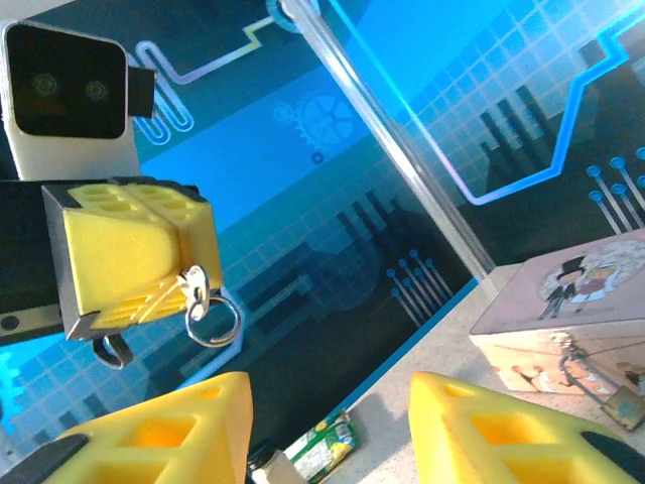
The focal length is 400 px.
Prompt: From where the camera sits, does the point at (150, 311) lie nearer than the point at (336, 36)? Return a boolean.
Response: true

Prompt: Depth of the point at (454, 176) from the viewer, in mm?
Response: 861 mm

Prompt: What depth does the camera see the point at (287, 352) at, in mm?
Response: 786 mm

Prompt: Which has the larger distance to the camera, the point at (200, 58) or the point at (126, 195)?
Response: the point at (200, 58)

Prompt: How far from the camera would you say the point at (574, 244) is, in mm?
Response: 714 mm

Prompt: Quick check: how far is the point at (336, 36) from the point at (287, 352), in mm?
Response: 705 mm

